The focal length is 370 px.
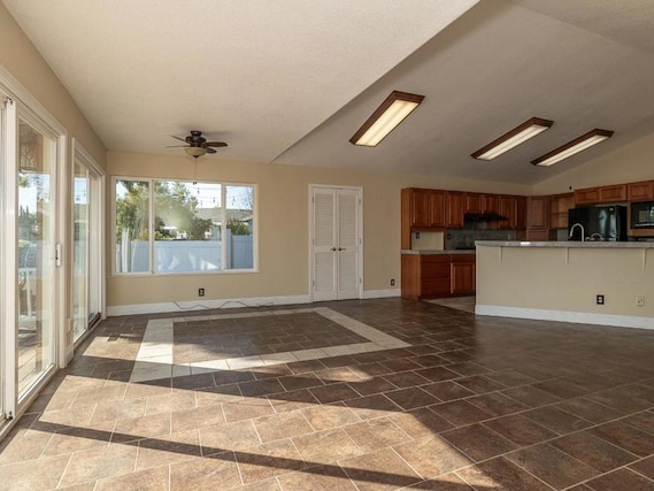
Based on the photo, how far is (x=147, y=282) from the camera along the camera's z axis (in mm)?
5557

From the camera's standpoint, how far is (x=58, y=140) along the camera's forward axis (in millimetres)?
3231

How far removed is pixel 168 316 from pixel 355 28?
4478 mm

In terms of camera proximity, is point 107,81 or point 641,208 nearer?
point 107,81

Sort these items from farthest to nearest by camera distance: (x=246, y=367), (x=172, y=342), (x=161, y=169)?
(x=161, y=169), (x=172, y=342), (x=246, y=367)

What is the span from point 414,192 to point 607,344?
398 cm

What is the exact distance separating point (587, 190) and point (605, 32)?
381 centimetres

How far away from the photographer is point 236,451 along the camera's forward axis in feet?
6.31

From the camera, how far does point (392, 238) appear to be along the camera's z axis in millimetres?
7100

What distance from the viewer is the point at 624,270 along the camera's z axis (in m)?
4.44

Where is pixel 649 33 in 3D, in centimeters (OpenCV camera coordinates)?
(351, -230, 388)

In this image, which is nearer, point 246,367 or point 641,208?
point 246,367

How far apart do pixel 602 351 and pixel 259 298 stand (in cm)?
468

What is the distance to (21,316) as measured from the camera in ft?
8.46

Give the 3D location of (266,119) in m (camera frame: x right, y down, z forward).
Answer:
(-0.69, -1.43, 4.15)

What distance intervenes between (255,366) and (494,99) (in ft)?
14.7

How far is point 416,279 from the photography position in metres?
6.69

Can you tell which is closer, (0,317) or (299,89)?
(0,317)

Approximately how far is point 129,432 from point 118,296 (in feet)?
12.5

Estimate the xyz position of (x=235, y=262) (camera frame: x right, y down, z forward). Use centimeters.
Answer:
(-152, 29, 610)

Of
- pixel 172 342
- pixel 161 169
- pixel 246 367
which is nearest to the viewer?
pixel 246 367

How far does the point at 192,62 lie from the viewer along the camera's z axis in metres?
2.96

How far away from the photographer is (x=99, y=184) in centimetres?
505
